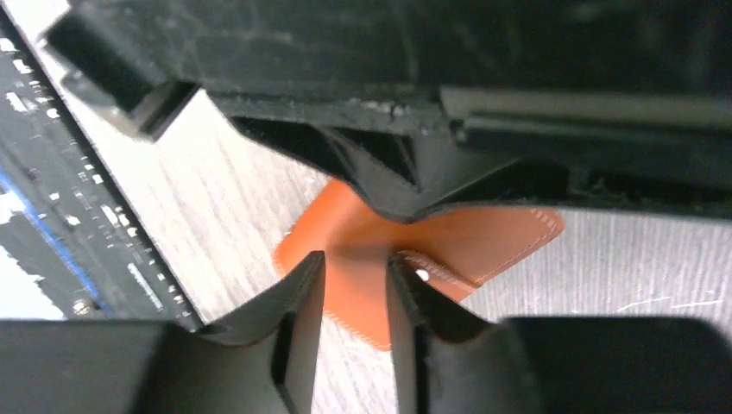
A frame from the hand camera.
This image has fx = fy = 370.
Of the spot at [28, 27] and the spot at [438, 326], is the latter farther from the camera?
No.
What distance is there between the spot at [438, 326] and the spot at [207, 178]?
It's about 145 millimetres.
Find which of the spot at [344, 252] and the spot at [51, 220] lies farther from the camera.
It would be the spot at [51, 220].
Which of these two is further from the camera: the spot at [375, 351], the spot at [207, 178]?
The spot at [375, 351] is further away.
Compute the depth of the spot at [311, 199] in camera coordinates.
About 175 millimetres from the camera.
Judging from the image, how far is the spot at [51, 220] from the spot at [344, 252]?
That's roughly 188 millimetres.
